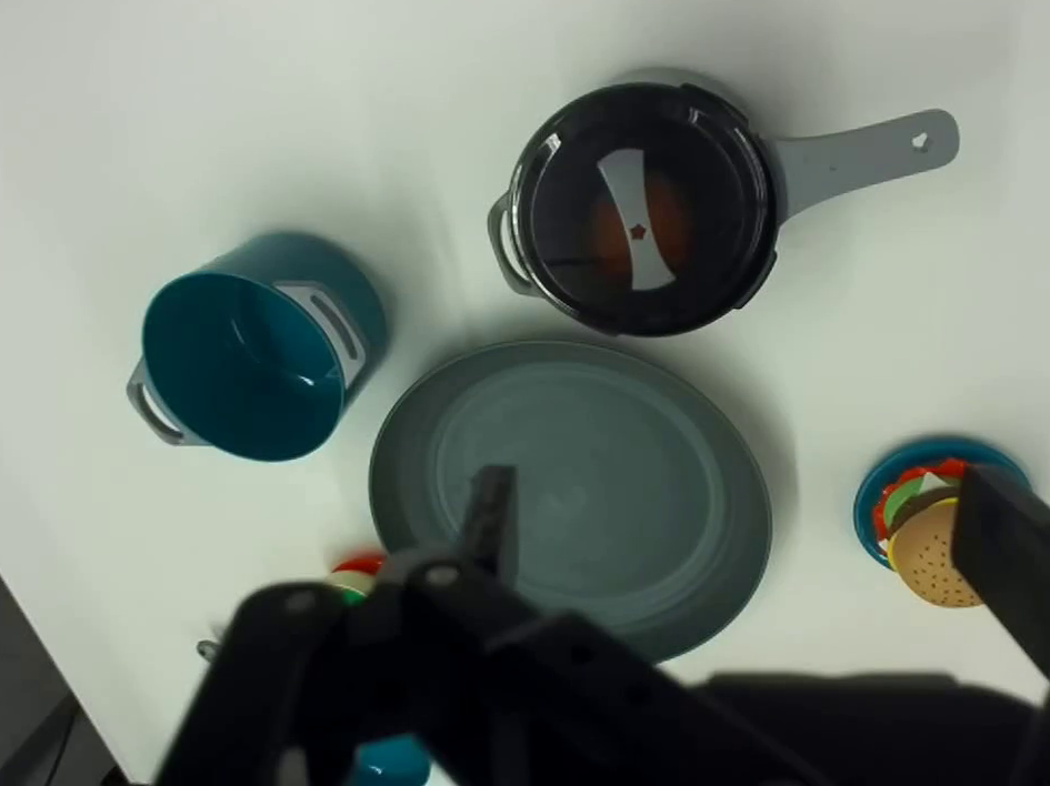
- Before I do anything, I need to know how wide the lid is. Use m.
- roughly 0.11 m
- What depth would a depth sensor at the camera report for the pot? Use m.
- Somewhere near 0.34 m.
